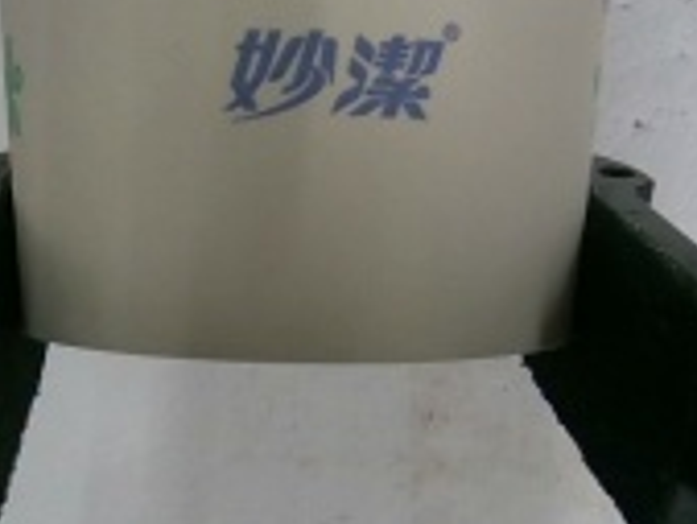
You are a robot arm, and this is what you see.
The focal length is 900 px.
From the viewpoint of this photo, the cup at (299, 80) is 0.059 m away.
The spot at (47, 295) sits 0.068 m from the camera.
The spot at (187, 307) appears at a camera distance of 0.062 m.
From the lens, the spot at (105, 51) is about 0.061 m away.
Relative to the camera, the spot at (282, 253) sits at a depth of 0.061 m.
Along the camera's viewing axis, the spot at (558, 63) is 0.068 m out.
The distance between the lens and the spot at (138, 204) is 0.062 m.
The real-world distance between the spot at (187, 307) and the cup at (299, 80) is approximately 0.017 m.
